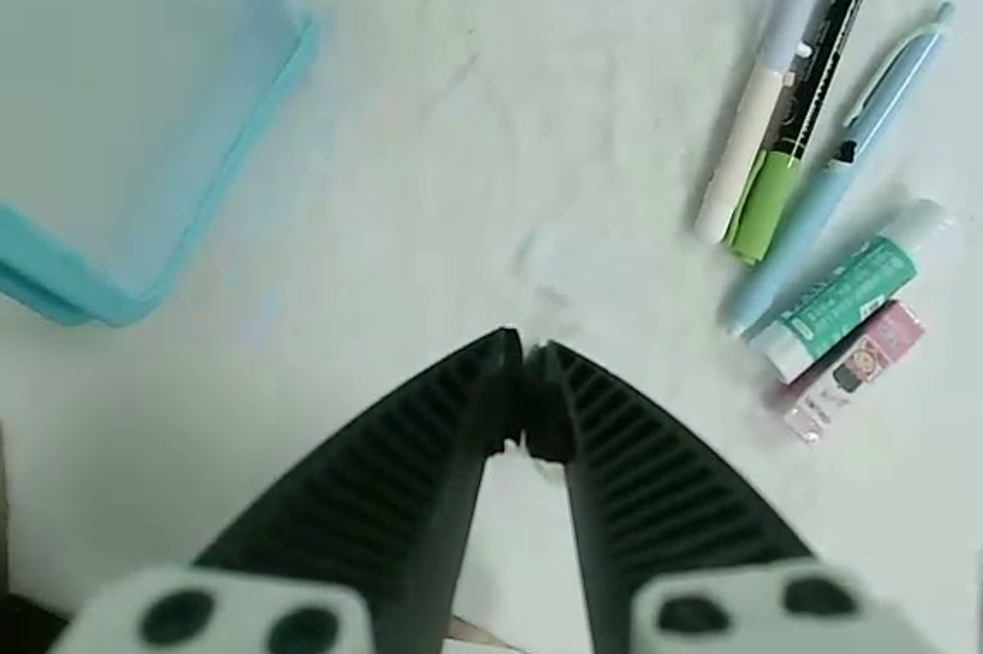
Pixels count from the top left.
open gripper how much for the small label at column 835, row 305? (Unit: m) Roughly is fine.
0.02 m
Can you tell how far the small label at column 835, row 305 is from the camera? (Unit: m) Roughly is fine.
0.26 m
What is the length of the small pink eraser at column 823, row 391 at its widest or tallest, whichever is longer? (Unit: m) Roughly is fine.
0.06 m
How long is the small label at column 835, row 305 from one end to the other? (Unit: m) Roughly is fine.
0.04 m
